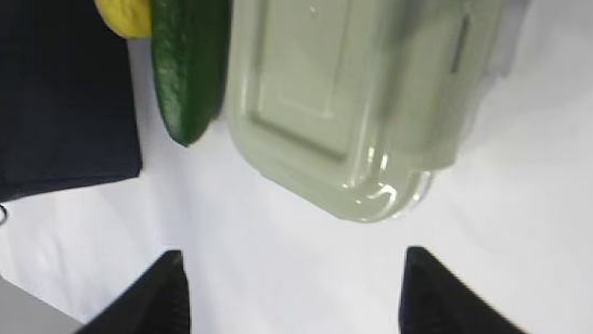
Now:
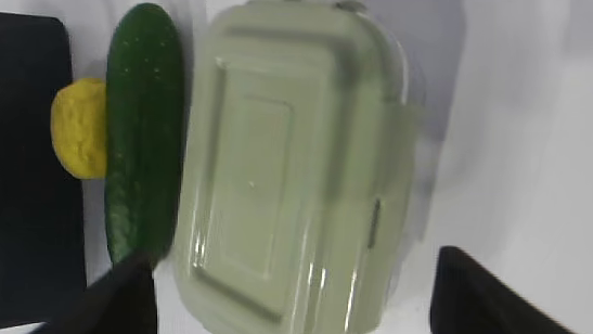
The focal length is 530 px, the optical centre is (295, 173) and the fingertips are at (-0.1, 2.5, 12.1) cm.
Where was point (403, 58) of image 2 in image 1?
out of view
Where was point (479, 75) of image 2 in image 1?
out of view
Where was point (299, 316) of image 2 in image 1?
[365, 155]
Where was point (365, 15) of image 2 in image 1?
out of view
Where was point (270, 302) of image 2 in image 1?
[332, 141]
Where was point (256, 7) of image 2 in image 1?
out of view
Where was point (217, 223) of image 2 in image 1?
[273, 62]
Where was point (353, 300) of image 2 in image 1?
[430, 134]
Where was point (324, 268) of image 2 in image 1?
[396, 102]
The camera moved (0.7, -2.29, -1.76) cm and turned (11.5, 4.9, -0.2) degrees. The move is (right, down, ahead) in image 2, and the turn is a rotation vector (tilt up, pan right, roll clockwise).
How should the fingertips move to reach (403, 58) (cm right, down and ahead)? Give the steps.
In image 1: out of view, so can't triangulate
Estimated depth ≈ 18.4 cm
Right of the camera = (x - centre x) × depth / focal length = (403 - 295) × 18.4 / 530 = 3.7 cm
Down from the camera = (y - centre y) × depth / focal length = (58 - 173) × 18.4 / 530 = -4.0 cm
From the fingertips = (right, down, depth) - fingertips = (3.7, -4.0, 18.4) - (-0.1, 2.5, 12.1) = (3.8, -6.5, 6.3) cm
Between the fingers? no
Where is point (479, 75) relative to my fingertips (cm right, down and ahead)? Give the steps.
In image 1: out of view, so can't triangulate
Estimated depth ≈ 21.2 cm
Right of the camera = (x - centre x) × depth / focal length = (479 - 295) × 21.2 / 530 = 7.4 cm
Down from the camera = (y - centre y) × depth / focal length = (75 - 173) × 21.2 / 530 = -3.9 cm
From the fingertips = (right, down, depth) - fingertips = (7.4, -3.9, 21.2) - (-0.1, 2.5, 12.1) = (7.5, -6.4, 9.1) cm
Between the fingers? no
